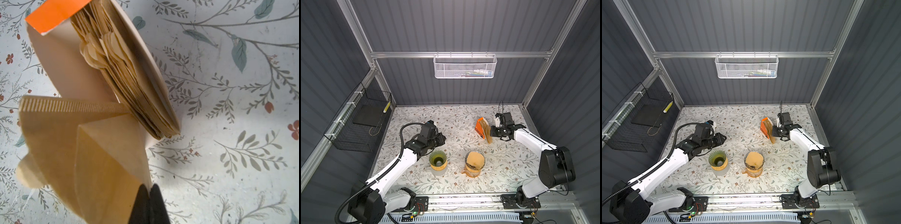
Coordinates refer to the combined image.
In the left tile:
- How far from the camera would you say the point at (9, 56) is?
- approximately 26.5 cm
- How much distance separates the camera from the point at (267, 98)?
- approximately 16.9 cm
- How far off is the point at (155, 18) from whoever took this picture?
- approximately 20.2 cm
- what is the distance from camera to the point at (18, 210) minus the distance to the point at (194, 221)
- approximately 6.4 cm
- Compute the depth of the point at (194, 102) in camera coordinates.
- approximately 18.8 cm
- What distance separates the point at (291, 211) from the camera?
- approximately 16.3 cm
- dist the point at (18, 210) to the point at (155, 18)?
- approximately 32.0 cm
